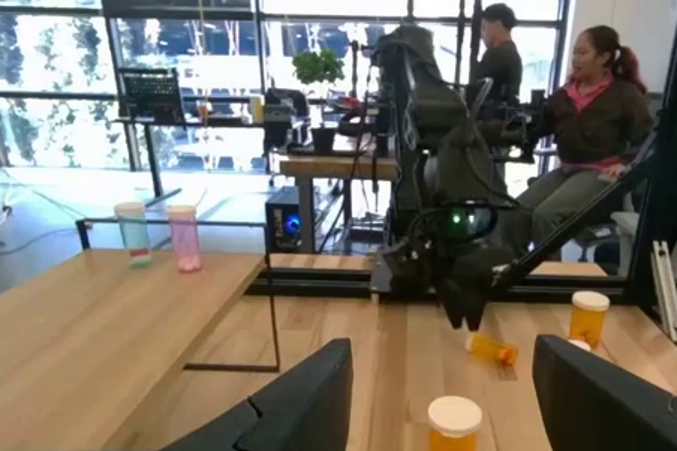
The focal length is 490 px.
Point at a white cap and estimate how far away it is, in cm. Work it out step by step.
Location: (454, 411)
Edges: (429, 416), (481, 416)
Apparent span = 481 - 429 = 52 px
Actual span: about 4.4 cm
Depth = focal length * actual span / apparent span = 490 * 4.4 / 52 = 41.5 cm
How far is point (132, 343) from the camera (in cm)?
34.7
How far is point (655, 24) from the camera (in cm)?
384.5
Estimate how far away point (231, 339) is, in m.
0.650
